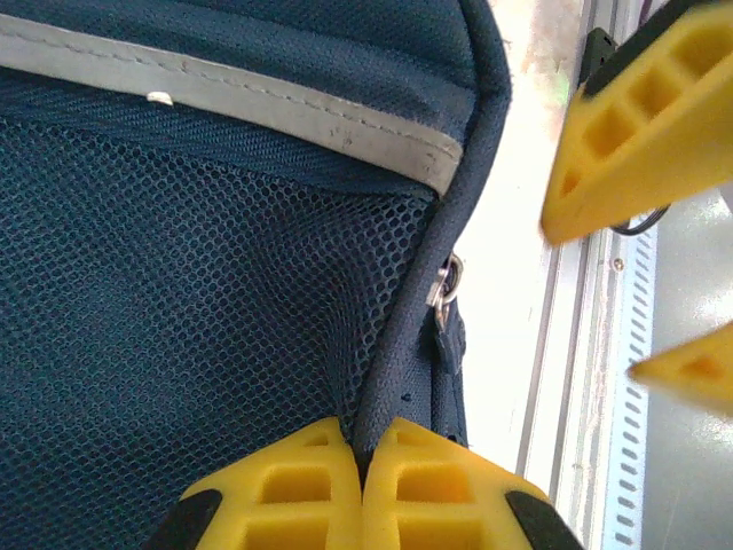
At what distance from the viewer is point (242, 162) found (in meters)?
0.104

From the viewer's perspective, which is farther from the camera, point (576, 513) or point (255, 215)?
point (576, 513)

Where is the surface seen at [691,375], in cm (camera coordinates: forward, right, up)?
(9.0, 6.7, -1.9)

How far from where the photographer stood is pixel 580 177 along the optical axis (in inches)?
4.46

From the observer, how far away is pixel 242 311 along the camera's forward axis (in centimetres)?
10.6

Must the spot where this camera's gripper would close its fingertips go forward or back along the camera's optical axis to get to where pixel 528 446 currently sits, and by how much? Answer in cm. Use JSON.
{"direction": "forward", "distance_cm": 17.9}

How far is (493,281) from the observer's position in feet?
0.953

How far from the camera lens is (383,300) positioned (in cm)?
8.1

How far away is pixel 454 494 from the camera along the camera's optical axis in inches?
2.80

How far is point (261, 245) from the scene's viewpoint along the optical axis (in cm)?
10.4

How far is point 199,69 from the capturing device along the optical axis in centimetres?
9.8

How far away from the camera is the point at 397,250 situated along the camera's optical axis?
8.3cm

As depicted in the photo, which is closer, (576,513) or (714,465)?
(576,513)

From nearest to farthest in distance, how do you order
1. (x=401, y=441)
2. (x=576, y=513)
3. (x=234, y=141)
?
1. (x=401, y=441)
2. (x=234, y=141)
3. (x=576, y=513)

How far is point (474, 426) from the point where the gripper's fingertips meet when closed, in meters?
0.183

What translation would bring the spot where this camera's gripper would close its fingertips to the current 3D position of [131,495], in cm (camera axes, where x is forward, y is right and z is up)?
(1.5, -5.6, -1.9)

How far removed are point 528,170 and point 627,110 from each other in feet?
0.788

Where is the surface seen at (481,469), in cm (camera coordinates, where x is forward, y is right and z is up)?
(7.1, 1.9, -3.0)

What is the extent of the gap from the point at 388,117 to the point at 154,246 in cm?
6.2

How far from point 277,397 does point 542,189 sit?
29.6 centimetres

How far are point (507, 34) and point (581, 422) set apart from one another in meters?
0.302

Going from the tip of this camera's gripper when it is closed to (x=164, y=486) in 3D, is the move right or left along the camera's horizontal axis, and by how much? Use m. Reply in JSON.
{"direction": "left", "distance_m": 0.048}

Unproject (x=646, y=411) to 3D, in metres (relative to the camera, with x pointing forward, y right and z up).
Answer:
(0.336, 0.217, -0.100)

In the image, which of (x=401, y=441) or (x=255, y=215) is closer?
(x=401, y=441)

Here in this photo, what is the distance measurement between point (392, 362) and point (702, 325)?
447 mm

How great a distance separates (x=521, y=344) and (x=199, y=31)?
25.6cm

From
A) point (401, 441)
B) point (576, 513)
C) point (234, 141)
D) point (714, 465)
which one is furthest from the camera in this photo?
point (714, 465)
